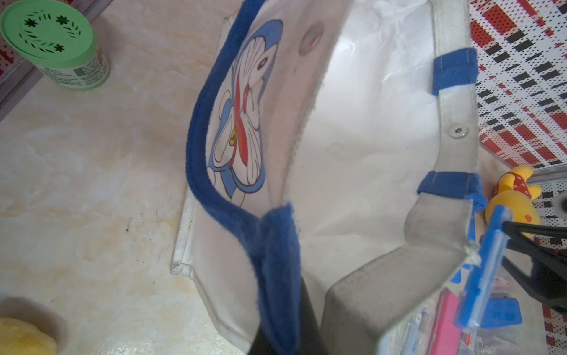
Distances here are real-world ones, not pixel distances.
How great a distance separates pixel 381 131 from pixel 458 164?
6.8cm

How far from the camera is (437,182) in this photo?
0.16 metres

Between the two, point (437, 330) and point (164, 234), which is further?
point (437, 330)

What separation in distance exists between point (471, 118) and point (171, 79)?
0.36 metres

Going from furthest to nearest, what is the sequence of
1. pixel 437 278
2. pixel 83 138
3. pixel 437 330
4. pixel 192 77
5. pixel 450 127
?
pixel 437 330 > pixel 192 77 > pixel 83 138 > pixel 450 127 > pixel 437 278

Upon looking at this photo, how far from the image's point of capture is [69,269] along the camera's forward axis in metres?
0.21

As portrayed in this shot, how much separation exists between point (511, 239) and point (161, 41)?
1.821 ft

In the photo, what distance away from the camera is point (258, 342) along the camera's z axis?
6.1 centimetres

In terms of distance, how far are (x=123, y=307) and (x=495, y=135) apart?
3.125 feet

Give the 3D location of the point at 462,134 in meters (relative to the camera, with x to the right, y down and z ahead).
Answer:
(0.146, -0.031, 0.164)

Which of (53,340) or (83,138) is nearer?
(53,340)

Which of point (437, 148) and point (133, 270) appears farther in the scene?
point (133, 270)

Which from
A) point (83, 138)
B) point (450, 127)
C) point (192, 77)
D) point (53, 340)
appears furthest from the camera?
point (192, 77)

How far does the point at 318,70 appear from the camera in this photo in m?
0.06

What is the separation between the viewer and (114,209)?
9.32 inches

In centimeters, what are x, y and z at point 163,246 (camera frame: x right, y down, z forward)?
(-15.2, 8.3, 24.7)

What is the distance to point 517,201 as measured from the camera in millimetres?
462

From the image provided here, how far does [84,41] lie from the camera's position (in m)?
0.21

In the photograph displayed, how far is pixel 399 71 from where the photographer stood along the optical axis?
0.18 metres

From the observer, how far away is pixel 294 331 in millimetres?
59

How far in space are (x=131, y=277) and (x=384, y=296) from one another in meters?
0.27

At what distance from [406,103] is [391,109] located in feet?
0.04

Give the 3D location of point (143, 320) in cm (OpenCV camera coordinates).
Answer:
(-16.2, 15.5, 22.6)
